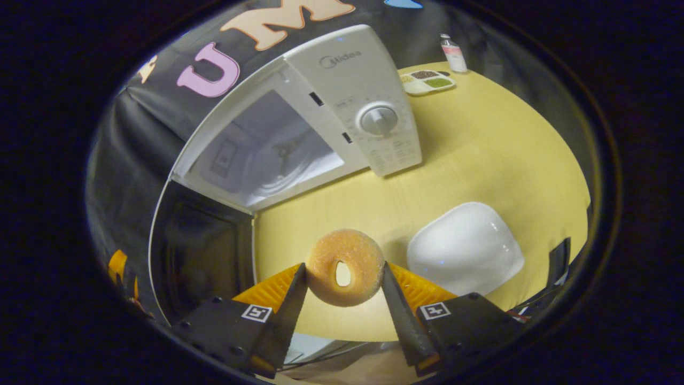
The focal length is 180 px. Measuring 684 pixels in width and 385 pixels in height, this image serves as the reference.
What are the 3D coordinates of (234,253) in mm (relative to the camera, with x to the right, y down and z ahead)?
(-248, 148, 315)

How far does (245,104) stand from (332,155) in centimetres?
18.5

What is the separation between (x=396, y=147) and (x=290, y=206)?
0.261 metres

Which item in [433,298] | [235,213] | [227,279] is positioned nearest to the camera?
[433,298]

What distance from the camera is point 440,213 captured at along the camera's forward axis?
214mm

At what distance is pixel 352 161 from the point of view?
0.901ft

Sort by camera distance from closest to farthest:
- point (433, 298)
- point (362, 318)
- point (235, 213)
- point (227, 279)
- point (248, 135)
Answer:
point (433, 298)
point (362, 318)
point (227, 279)
point (235, 213)
point (248, 135)

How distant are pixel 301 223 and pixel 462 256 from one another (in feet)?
0.951

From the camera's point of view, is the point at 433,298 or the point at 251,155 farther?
the point at 251,155

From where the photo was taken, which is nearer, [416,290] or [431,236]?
[416,290]

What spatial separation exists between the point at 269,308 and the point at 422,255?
7.92 inches

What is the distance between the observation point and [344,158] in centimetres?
26.7

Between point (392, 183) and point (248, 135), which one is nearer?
point (392, 183)

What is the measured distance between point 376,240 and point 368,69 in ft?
0.810

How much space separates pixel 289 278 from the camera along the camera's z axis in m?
0.109

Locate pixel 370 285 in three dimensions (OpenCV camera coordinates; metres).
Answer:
(0.021, 0.075, 0.109)

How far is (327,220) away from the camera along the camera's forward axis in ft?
0.995

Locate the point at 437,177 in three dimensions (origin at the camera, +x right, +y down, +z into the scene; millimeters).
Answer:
(150, -35, 236)

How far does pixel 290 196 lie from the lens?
0.363 m

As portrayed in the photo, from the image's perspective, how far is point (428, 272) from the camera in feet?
0.609

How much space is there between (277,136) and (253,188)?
0.178 m

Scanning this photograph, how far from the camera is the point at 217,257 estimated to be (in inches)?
10.67

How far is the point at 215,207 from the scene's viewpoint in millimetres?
302
